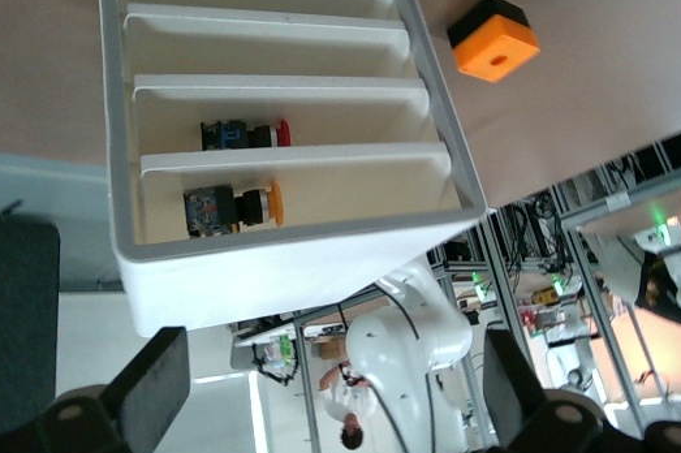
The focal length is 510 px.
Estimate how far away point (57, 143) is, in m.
0.712
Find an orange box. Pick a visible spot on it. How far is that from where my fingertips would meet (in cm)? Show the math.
Where the fingertips would meet: at (335, 356), depth ≈ 16.4 cm
Orange box: at (491, 39), depth ≈ 61.0 cm
Ahead = object depth - fingertip depth = 61.0 - 16.4 = 44.6 cm
Right of the fingertips ≈ 16.1 cm
Down from the fingertips ≈ -21.5 cm
Straight-line distance = √(ahead² + right² + down²) = √(44.6² + 16.1² + (-21.5)²) = 52.1 cm
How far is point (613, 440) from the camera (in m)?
0.103
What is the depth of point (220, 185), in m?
0.400
